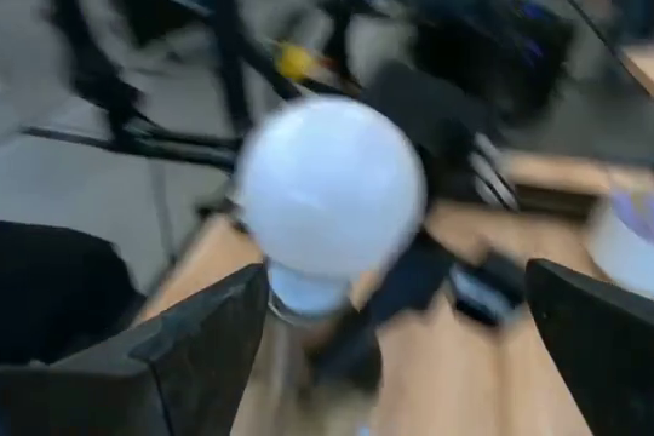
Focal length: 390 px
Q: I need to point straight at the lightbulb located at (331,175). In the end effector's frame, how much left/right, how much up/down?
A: 1.9 centimeters left, 2.5 centimeters up
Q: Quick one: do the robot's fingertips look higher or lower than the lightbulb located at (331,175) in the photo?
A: lower
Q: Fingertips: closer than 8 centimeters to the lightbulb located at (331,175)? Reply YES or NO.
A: YES
